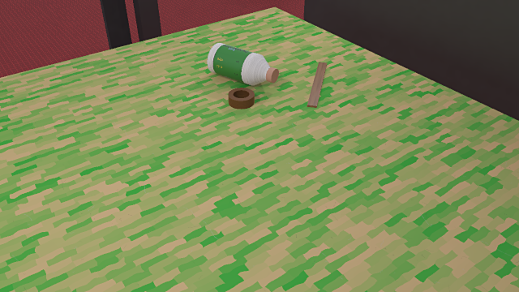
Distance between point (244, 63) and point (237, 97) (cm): 7 centimeters
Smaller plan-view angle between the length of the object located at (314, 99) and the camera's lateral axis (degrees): 78 degrees
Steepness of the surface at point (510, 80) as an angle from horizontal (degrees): 90 degrees
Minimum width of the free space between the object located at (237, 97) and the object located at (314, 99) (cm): 10 centimeters
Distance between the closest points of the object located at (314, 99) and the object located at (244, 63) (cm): 7 centimeters
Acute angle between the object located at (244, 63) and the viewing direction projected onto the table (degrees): 56 degrees
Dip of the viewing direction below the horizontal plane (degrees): 36 degrees
